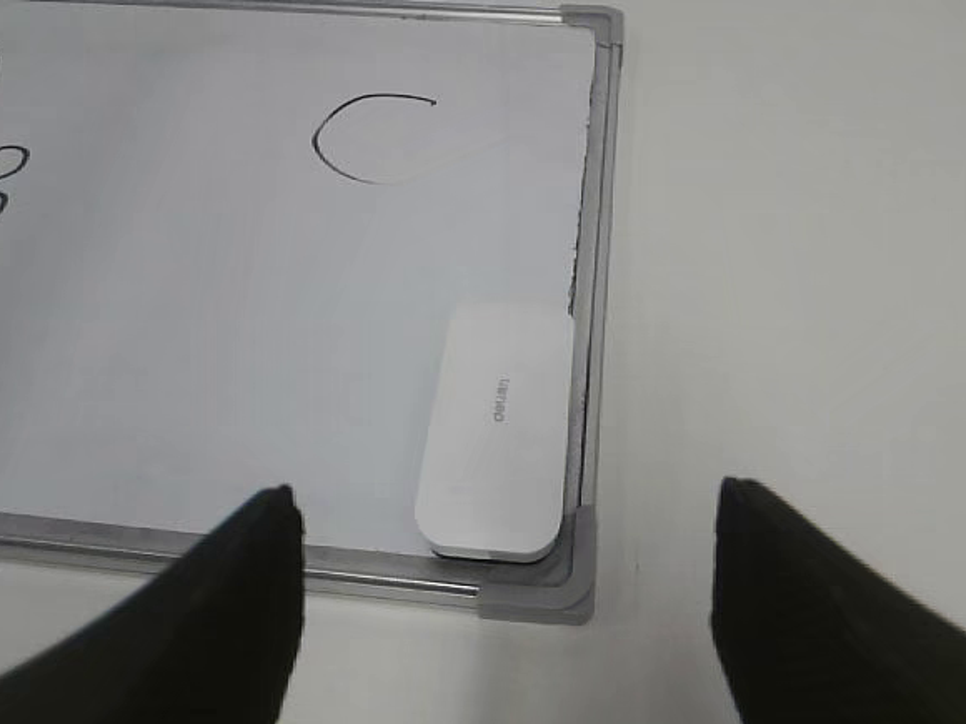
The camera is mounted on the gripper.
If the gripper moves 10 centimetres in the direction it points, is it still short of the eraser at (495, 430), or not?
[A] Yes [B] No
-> A
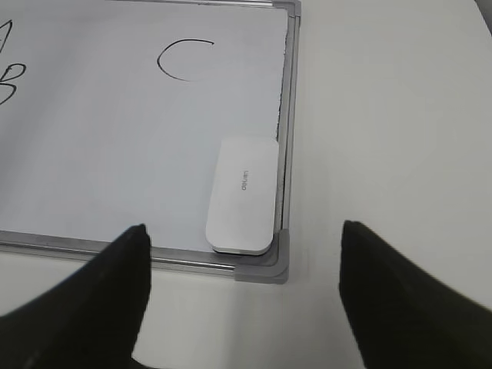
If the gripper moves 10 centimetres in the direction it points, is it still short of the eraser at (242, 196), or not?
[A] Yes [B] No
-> A
